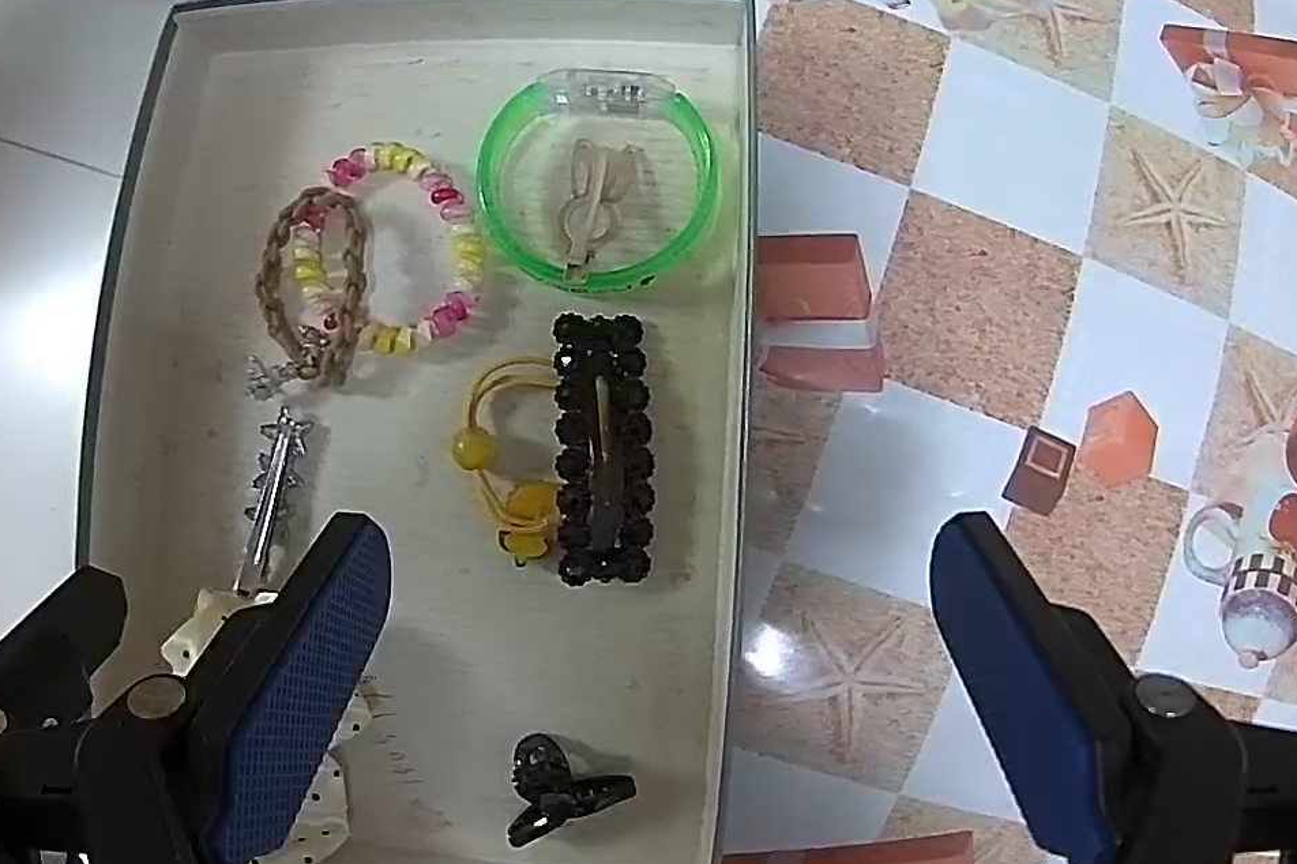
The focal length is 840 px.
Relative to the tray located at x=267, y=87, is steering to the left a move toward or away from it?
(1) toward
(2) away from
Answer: (1) toward
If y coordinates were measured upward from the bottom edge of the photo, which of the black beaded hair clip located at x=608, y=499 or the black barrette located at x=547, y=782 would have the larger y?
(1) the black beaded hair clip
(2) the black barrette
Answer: (1) the black beaded hair clip
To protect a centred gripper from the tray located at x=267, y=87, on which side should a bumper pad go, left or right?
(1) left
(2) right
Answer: (1) left
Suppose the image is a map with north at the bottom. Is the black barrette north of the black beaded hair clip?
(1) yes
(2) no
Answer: (1) yes
